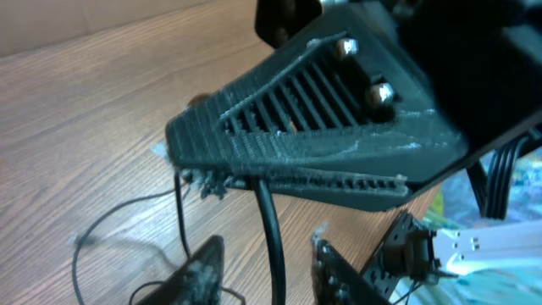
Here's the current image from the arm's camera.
How far off is the surface at (x=34, y=64) from the surface at (x=376, y=229)?
A) 312.2 cm
B) 155.4 cm
C) 77.4 cm
D) 626.9 cm
C) 77.4 cm
If you measured straight from the surface at (x=384, y=285) to the surface at (x=421, y=124) with a ruler, what would you get?
A) 121.6 cm
B) 56.4 cm
C) 12.1 cm
D) 26.2 cm
B) 56.4 cm
For the log: distance between the surface at (x=152, y=77) and the surface at (x=152, y=42)?
A) 18.3 cm
B) 5.2 cm
C) 9.8 cm
D) 34.2 cm
C) 9.8 cm
How far from the camera would you say the surface at (x=384, y=285) is?
A) 53.9 cm
B) 22.1 cm
C) 34.5 cm
D) 84.3 cm
A) 53.9 cm
By how much does the camera's distance to the surface at (x=152, y=42) exceed its distance to the surface at (x=397, y=269)?
A) 5.7 cm
B) 12.3 cm
B) 12.3 cm
distance from camera to the surface at (x=152, y=77)?
A) 33.1 cm
B) 58.5 cm
C) 18.7 cm
B) 58.5 cm
